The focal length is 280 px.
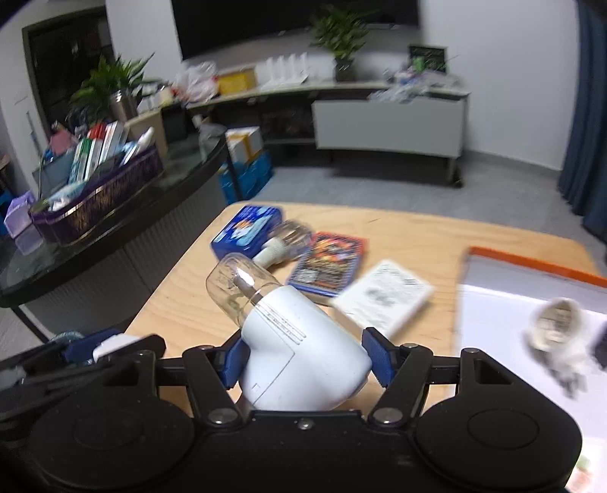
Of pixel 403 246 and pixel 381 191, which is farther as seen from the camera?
pixel 381 191

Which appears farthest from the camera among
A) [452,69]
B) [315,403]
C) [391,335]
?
[452,69]

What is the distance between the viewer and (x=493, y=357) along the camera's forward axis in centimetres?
19.8

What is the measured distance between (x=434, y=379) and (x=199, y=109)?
157.9 cm

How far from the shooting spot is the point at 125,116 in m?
0.512

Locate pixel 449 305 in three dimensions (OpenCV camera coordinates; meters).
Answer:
(0.140, 0.037, 0.249)

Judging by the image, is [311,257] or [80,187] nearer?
[311,257]

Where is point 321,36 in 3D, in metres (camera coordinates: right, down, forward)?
(0.073, -1.054, 0.976)

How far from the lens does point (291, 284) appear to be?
10.70 inches

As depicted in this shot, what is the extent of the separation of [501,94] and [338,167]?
1.028 m

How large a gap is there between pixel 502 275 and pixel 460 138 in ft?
3.139

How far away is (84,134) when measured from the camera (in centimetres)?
47.3

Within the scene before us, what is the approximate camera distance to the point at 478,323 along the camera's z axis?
0.741ft

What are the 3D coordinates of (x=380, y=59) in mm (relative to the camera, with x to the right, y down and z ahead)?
(393, -1092, 1157)

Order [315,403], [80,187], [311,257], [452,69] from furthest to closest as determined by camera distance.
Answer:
[452,69], [80,187], [311,257], [315,403]

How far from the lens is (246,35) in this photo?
116.9 centimetres

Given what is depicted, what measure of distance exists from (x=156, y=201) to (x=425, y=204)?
1.007m

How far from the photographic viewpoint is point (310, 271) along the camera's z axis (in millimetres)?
281

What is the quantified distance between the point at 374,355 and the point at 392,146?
112.3 cm

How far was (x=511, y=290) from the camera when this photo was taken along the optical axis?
235 millimetres

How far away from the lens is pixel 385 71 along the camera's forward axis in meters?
1.194

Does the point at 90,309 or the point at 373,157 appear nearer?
the point at 90,309

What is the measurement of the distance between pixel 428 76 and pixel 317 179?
767 millimetres
